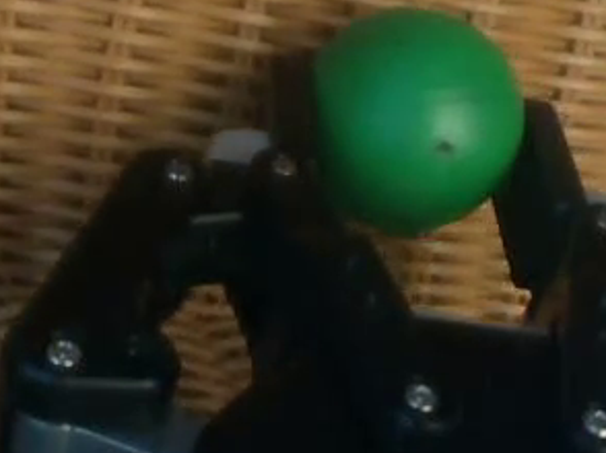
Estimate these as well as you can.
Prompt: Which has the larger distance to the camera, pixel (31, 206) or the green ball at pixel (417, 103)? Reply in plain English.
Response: Checking pixel (31, 206) against the green ball at pixel (417, 103), the farther from the camera turns out to be pixel (31, 206).

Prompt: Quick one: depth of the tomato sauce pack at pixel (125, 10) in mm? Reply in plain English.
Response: I'd need a view that shows the tomato sauce pack, and this one doesn't.

